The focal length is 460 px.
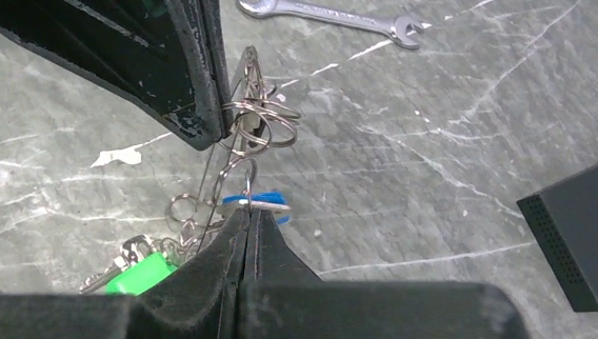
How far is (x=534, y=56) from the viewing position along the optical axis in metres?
0.469

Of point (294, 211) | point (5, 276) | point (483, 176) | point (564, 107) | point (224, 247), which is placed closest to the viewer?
point (224, 247)

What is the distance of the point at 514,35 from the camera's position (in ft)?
1.542

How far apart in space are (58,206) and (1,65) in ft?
0.369

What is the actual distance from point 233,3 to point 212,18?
0.267 metres

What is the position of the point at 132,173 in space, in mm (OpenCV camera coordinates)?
(-117, 3, 313)

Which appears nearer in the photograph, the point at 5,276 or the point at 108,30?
the point at 108,30

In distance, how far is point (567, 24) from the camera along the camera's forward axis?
50.0 cm

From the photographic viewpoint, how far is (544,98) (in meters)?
0.455

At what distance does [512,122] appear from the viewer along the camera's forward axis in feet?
1.419

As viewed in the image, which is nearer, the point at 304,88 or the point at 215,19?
the point at 215,19

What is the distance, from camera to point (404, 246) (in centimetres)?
35.9

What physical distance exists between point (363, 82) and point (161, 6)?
0.956 feet

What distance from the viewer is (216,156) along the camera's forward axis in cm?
33.6

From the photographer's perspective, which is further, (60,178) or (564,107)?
(564,107)

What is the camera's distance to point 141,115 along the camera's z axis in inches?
12.91

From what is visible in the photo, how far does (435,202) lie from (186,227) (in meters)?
0.201

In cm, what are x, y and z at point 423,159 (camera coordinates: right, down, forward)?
(10.4, -0.9, 39.0)

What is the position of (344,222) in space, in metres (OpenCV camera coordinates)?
(0.034, 0.040, 0.350)

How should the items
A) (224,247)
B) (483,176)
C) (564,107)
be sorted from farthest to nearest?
(564,107) > (483,176) > (224,247)

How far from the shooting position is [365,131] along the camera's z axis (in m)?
0.381

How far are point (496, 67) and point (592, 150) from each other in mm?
121

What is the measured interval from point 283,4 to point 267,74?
7.0 centimetres
